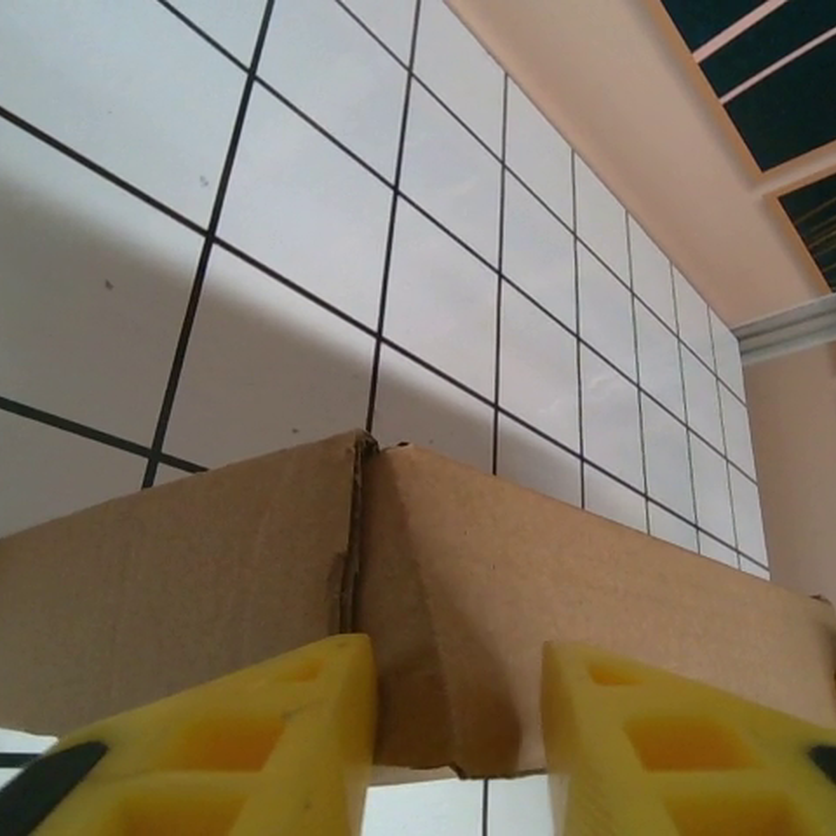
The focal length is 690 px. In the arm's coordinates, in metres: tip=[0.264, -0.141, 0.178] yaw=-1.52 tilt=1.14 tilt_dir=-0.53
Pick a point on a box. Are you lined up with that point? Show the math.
Box: pixel (133, 600)
Spot straight below the gripper: (456, 672)
Gap right in the image ≈ -0.008 m
Gap up in the image ≈ 0.015 m
Image right, in the arm's axes = (cos(yaw), sin(yaw)) = (cos(-1.52), sin(-1.52)) = (0.051, -0.999)
Image up, in the arm's axes = (-sin(yaw), cos(yaw)) = (0.999, 0.051)
Move = gap right × image right + gap up × image up = -0.008 × (0.051, -0.999) + 0.015 × (0.999, 0.051) = (0.015, 0.009) m
Goal = tip + move = (0.264, -0.141) + (0.015, 0.009) = (0.279, -0.132) m
Distance to move = √(0.015² + 0.009²) = 0.017 m
Lined up (within 0.02 m)? 0.017 < 0.02, so yes
